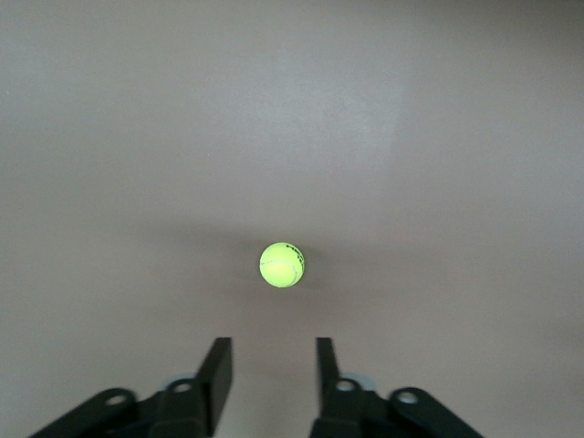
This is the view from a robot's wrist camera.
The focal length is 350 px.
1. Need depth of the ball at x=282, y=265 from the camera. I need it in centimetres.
Close to 48.1 centimetres.
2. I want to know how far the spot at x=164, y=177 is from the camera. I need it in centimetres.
53.2 centimetres or so.
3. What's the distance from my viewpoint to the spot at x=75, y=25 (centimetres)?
49.2 centimetres.
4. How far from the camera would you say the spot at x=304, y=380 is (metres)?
It's roughly 0.591 metres from the lens.
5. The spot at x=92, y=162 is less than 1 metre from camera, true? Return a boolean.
true
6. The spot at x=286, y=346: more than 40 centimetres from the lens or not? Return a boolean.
true
